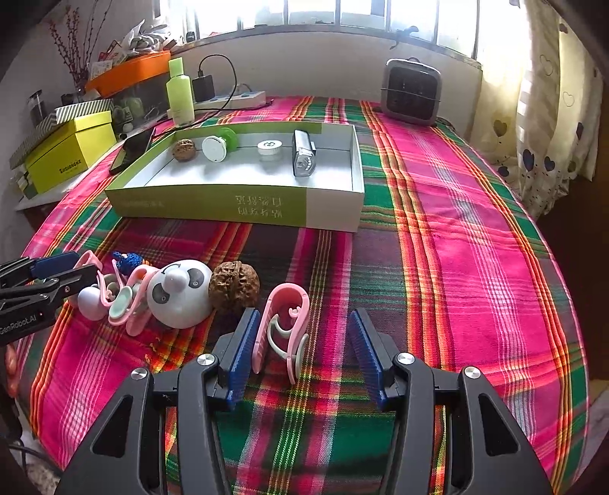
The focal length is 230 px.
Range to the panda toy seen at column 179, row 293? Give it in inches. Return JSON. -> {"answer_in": 4.6}
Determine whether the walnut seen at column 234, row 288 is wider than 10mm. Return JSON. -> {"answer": true}
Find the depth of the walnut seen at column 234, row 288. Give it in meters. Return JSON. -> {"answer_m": 0.117}
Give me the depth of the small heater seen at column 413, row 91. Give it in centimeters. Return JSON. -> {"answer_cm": 32.6}
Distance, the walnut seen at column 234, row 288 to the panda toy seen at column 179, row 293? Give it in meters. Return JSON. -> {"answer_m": 0.034}
